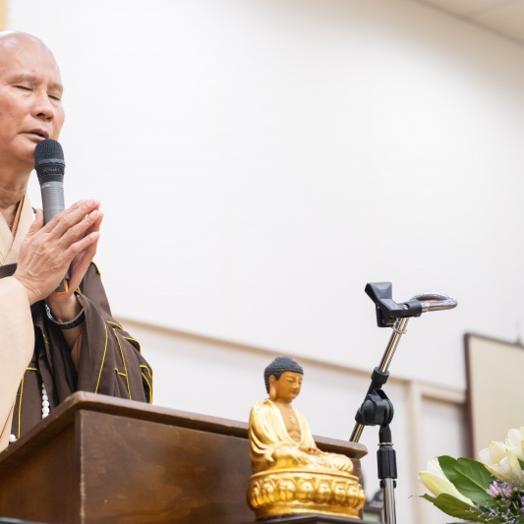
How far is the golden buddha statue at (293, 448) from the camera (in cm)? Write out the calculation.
Edge pixels: (285, 356), (285, 516)
Actual size: about 21.7 cm
Apparent size = 516 - 356 = 160 px
Focal length: about 1230 px
Distance from the camera = focal length * actual size / apparent size = 1230 * 21.7 / 160 = 166.8 cm
